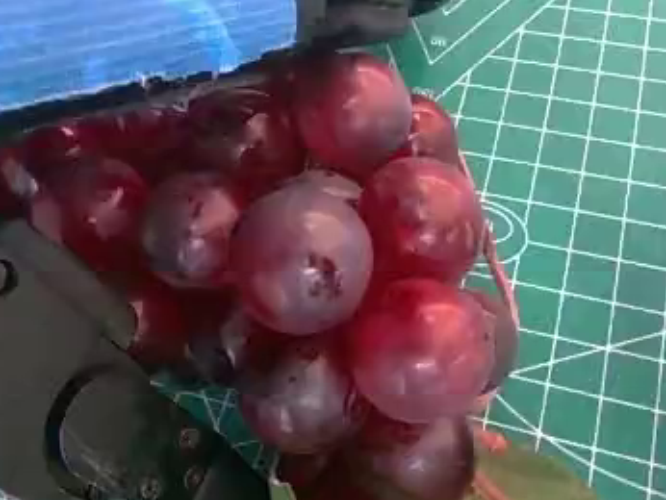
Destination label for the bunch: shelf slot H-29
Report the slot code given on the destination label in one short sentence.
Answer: The slot code is H-29.
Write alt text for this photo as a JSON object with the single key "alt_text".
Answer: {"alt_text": "Close-up of a bunch of round fruit beside dark gripper parts, above a surface marked with grid lines."}
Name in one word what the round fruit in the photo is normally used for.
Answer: Eating
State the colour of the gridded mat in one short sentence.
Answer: The gridded mat is green with white lines.
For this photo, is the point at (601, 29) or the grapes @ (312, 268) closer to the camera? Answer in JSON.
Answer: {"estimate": "grapes @ (312, 268)"}
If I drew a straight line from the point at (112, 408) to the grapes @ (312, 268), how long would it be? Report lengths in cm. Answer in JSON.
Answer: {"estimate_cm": 2.9}
